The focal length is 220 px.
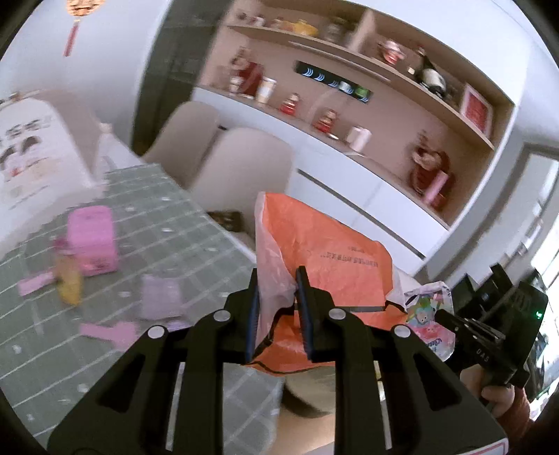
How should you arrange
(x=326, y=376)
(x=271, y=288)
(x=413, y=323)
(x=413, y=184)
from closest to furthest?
(x=271, y=288)
(x=413, y=323)
(x=326, y=376)
(x=413, y=184)

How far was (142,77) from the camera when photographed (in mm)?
1320

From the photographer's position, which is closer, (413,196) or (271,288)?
(271,288)

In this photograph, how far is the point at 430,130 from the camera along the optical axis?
0.879 meters

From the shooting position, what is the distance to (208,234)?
44.8 cm

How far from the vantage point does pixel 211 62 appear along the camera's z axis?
3.482 feet

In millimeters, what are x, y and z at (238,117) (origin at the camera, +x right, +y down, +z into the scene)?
(-217, -583, 1071)

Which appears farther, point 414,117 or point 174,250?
point 414,117

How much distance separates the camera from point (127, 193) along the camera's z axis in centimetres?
42.7

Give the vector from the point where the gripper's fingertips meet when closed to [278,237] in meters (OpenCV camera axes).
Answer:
(0.001, -0.026, -0.004)

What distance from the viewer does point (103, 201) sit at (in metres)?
0.369

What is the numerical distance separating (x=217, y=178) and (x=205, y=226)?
51.6cm

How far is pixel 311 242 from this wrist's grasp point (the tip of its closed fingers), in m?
0.031

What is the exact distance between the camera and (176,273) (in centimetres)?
34.0

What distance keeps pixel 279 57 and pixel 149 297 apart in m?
1.464

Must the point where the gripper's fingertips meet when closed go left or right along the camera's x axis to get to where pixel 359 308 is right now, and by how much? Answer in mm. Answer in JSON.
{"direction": "right", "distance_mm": 56}

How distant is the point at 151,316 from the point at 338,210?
36.19 inches

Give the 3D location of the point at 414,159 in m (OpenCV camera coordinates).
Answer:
(0.738, -0.340, 0.951)

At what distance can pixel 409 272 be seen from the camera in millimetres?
934

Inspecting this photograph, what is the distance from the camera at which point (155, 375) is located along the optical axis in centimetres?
4.4

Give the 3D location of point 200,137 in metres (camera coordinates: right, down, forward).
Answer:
(-0.379, -0.421, 0.957)

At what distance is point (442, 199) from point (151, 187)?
4.210 ft

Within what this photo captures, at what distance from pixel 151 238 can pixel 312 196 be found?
0.815 meters

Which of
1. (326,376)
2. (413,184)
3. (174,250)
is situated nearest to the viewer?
(326,376)

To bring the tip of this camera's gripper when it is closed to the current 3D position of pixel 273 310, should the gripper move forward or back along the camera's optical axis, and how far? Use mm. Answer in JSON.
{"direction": "back", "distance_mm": 35}

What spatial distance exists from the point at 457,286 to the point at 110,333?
212.7 centimetres

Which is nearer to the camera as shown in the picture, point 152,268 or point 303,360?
point 303,360
